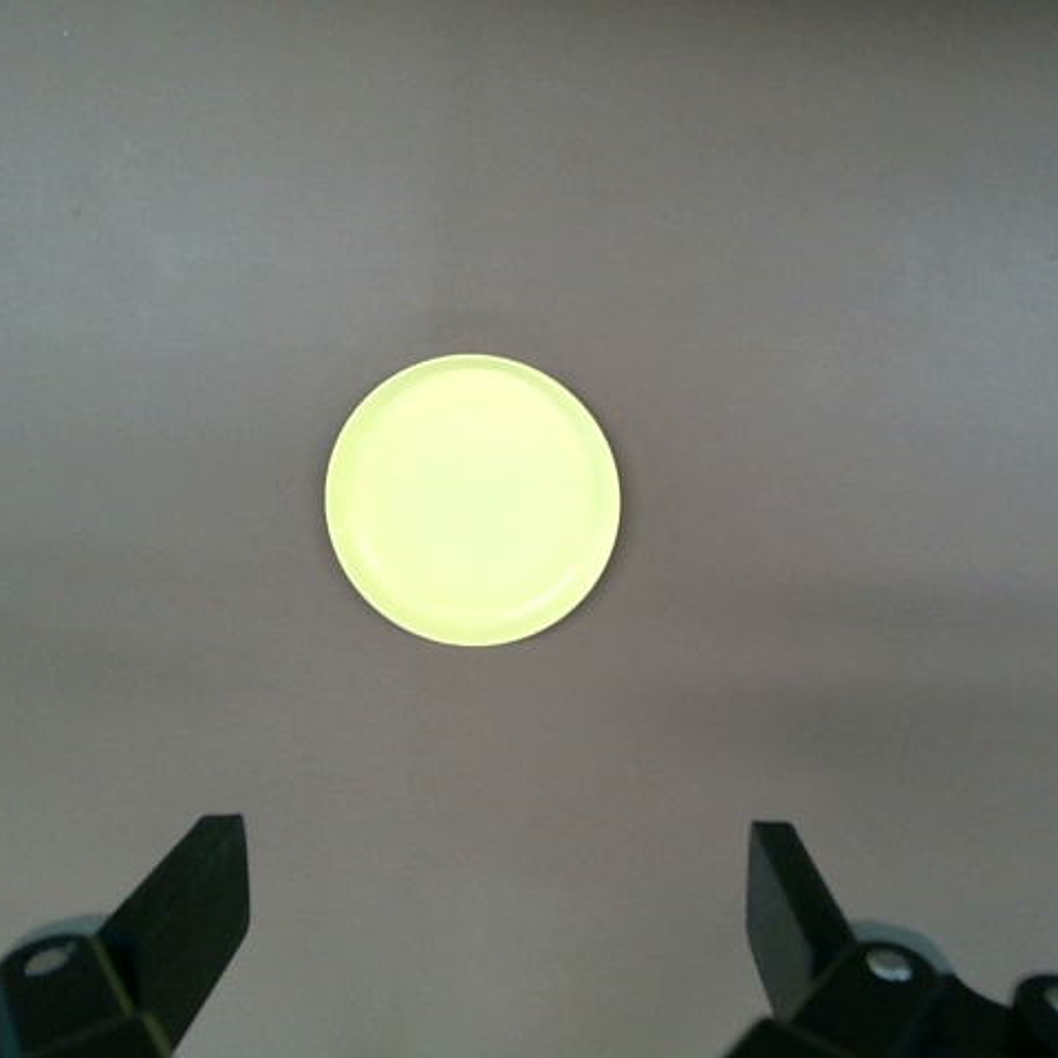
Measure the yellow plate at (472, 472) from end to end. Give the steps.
Actual size: about 18.4 cm
Edges: (327, 499), (618, 499)
Size in the image = 618 - 327 = 291 px
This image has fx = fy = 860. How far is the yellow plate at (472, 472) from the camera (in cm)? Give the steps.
Distance from the camera = focal length * actual size / size in the image = 860 * 18.4 / 291 = 54.4 cm
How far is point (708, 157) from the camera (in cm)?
52.1
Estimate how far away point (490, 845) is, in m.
0.571
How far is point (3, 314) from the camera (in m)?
0.533
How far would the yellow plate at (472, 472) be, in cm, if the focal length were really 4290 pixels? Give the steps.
Distance from the camera = focal length * actual size / size in the image = 4290 * 18.4 / 291 = 271.3 cm
